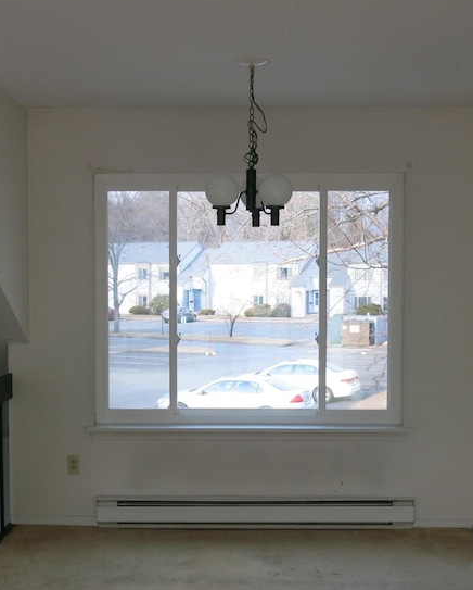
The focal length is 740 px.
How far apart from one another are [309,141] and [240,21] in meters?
1.65

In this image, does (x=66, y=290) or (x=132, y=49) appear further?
(x=66, y=290)

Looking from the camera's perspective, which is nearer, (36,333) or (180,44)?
(180,44)

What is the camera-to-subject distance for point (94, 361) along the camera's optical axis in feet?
14.4

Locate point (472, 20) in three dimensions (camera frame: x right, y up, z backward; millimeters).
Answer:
(874, 1019, -2800)

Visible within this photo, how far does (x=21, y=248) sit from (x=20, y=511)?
159 centimetres

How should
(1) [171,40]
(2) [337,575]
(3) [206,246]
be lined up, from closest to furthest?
1. (1) [171,40]
2. (2) [337,575]
3. (3) [206,246]

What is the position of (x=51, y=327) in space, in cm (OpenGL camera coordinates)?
(-111, -20, -438)

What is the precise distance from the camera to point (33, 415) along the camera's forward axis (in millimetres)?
4387

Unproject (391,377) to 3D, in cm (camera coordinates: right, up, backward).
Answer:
(92, -49, -444)

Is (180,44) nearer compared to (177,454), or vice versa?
(180,44)

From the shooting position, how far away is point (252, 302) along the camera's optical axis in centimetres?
447

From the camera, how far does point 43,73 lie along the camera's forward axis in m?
3.48

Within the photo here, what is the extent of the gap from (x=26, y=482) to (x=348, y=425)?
6.46 feet

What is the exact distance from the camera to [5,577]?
3.64 m

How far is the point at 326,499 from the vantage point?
4389 millimetres

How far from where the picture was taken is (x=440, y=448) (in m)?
4.43

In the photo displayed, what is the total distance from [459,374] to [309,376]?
87 centimetres

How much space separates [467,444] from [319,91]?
2224 mm

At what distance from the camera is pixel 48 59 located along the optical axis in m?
3.24

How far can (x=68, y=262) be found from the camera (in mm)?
4377

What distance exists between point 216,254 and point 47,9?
2066 millimetres

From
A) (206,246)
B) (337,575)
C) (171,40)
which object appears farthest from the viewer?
(206,246)
